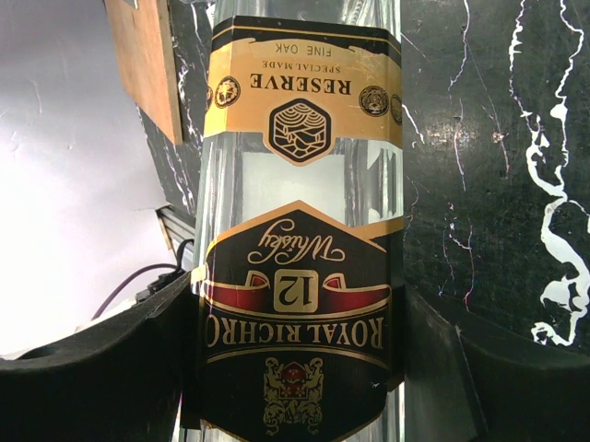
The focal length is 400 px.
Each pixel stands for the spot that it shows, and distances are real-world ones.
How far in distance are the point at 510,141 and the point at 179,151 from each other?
0.523m

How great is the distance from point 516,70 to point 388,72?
10.7 centimetres

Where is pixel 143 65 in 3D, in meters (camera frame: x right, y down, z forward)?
(-0.221, -0.227, 0.587)

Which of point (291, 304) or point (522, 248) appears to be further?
point (522, 248)

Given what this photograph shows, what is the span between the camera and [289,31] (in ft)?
0.394

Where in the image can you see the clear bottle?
(299, 304)

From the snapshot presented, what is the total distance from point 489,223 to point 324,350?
0.555ft

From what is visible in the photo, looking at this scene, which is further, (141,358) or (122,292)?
(122,292)

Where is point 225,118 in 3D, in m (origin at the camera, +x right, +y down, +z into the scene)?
(-0.020, -0.029, 0.115)

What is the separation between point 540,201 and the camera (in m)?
0.202

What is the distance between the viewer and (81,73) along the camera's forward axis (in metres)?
0.721

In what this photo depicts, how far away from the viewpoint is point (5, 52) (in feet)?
2.152

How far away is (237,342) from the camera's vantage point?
10.3 centimetres

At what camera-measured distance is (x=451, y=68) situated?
0.216 m

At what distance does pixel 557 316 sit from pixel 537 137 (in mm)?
101

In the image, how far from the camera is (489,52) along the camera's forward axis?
196 millimetres

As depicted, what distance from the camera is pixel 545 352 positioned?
7.1cm

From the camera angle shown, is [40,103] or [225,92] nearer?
[225,92]
